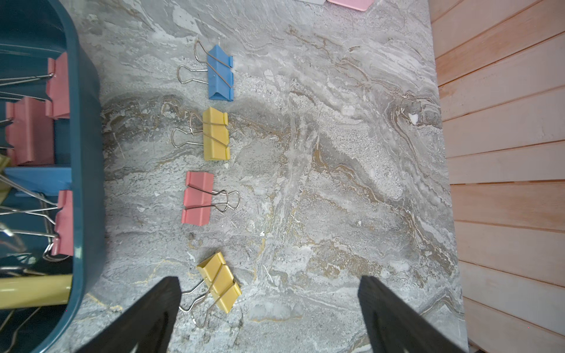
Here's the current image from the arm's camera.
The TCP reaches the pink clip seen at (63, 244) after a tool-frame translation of 0.177 m to the left, 0.037 m down and 0.060 m forward.
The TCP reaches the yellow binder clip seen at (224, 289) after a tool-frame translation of 0.049 m to the left, 0.104 m down and 0.071 m forward.
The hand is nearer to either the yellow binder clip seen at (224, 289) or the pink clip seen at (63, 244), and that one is the yellow binder clip.
